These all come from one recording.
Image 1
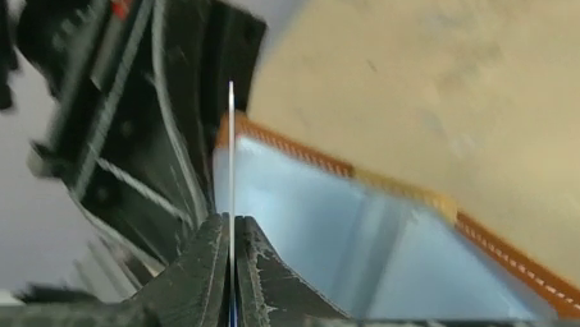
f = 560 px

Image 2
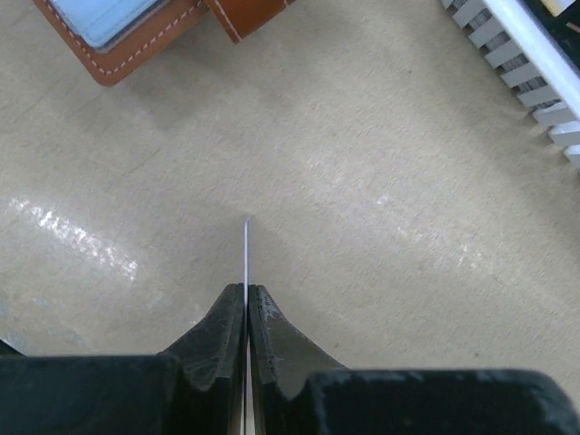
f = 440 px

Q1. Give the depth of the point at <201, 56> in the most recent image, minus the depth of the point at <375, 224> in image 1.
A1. 1.2 inches.

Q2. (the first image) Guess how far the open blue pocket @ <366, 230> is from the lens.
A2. 5.7 inches.

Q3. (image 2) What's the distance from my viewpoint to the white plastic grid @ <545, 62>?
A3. 5.4 inches.

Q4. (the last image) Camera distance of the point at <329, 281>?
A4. 7.1 inches.

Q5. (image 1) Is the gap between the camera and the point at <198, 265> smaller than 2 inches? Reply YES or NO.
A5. NO.

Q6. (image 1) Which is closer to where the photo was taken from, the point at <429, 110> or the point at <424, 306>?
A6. The point at <424, 306>.

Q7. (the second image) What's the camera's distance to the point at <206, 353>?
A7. 3.3 inches.

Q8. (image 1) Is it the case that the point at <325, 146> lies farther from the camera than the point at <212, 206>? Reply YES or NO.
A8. YES.

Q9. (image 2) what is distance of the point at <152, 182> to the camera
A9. 6.9 inches.

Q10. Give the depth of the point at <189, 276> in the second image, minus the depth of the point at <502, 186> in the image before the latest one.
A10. -8.3 inches.

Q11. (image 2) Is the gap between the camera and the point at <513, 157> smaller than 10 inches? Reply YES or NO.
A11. YES.

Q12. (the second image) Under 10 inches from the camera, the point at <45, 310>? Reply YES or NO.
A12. YES.

